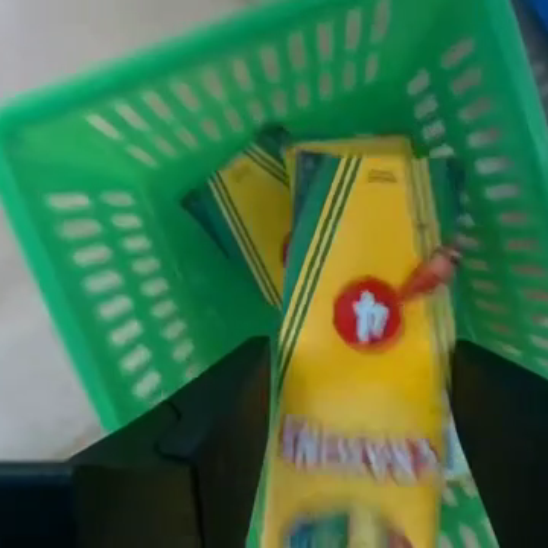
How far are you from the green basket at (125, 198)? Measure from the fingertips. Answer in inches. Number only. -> 3.4
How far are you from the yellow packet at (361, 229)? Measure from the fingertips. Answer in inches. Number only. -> 1.3
